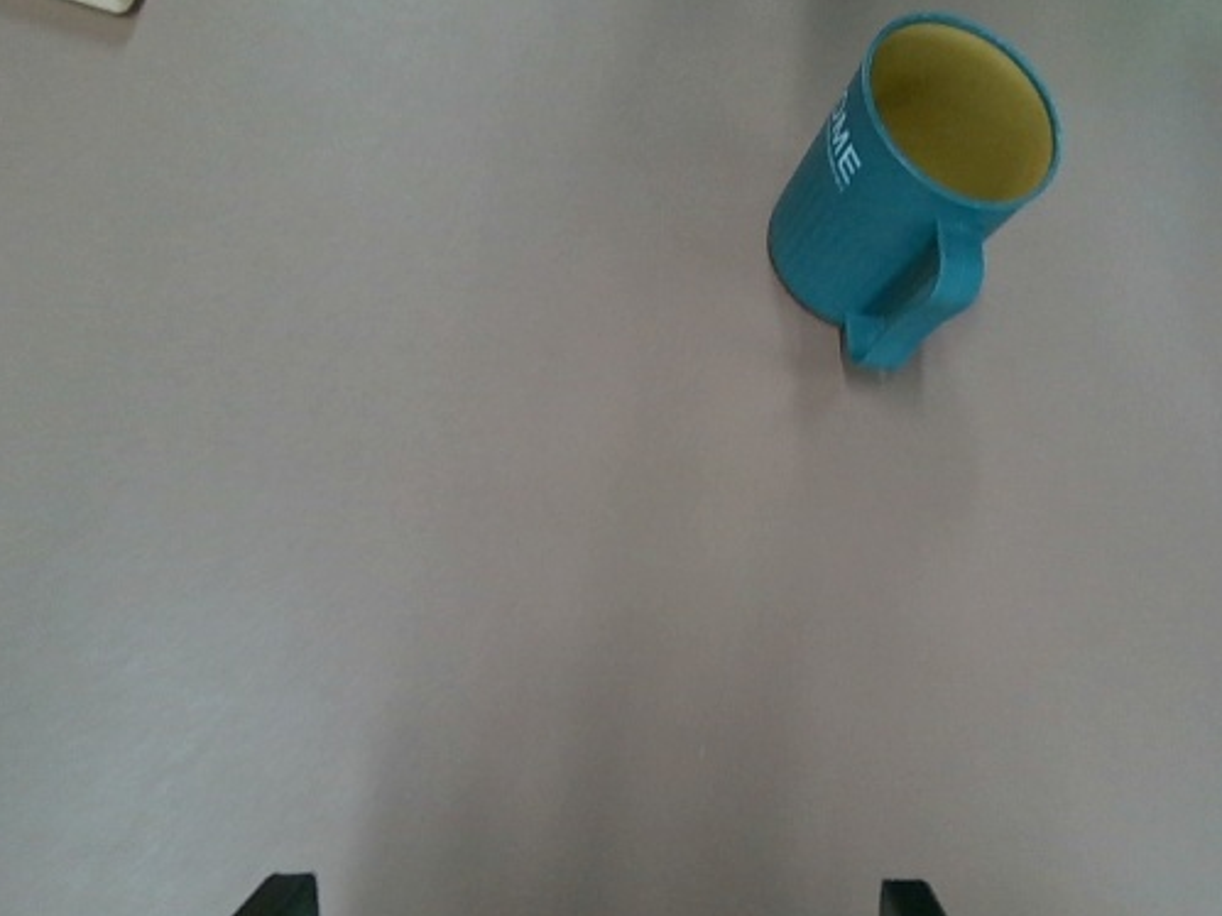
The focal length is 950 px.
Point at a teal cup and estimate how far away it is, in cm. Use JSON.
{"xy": [936, 143], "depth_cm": 38.1}
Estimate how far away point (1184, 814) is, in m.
0.377
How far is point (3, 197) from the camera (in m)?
0.316
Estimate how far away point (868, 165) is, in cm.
32.9
